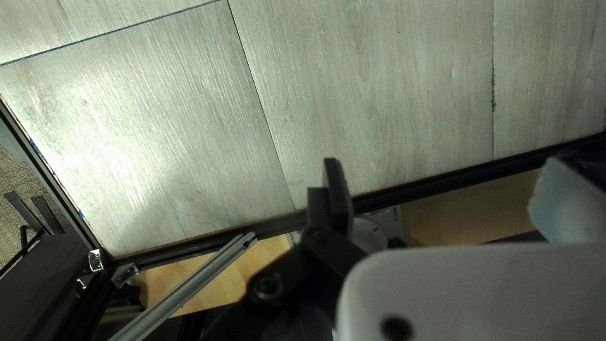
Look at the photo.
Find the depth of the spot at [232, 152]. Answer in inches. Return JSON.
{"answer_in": 18.7}

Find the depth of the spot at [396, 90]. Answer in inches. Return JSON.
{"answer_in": 17.7}

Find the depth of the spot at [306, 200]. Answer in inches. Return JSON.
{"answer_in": 20.4}

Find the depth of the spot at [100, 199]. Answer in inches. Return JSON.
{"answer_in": 19.4}

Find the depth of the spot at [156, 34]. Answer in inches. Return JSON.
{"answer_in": 15.7}

